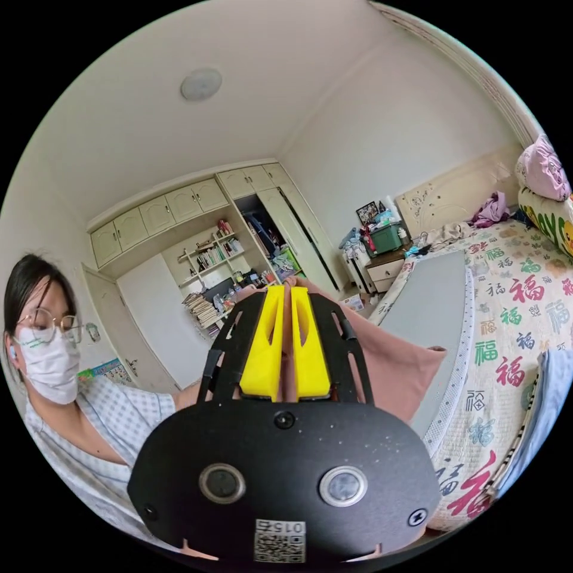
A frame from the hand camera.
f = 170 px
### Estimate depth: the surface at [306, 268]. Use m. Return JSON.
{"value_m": 3.0}

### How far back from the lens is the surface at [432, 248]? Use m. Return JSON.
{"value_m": 1.4}

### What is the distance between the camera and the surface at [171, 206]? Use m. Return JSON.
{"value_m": 2.1}

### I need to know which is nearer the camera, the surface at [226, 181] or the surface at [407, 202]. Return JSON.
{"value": "surface at [407, 202]"}

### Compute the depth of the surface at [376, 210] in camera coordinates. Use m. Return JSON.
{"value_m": 2.2}

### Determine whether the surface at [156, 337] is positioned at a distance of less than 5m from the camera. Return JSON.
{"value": true}

